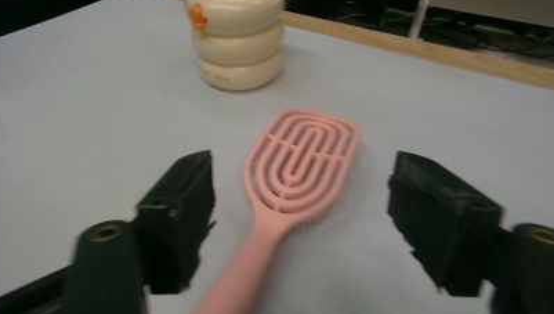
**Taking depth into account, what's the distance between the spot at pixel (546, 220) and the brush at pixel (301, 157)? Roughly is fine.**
Roughly 18 centimetres.

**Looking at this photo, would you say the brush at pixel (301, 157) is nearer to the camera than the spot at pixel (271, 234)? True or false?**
false

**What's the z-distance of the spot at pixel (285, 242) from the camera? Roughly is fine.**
21 centimetres.

